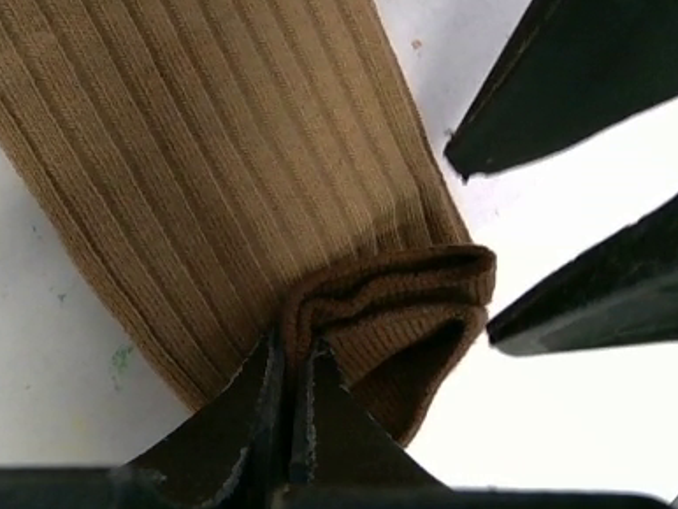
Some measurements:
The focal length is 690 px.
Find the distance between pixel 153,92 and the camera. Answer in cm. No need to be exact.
roughly 12 centimeters
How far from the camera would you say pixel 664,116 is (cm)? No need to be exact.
roughly 22 centimeters
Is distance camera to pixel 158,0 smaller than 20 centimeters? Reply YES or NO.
YES
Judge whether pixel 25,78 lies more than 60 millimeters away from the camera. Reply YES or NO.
YES
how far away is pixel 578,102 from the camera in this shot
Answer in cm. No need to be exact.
roughly 13 centimeters
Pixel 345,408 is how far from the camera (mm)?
roughly 100 millimeters
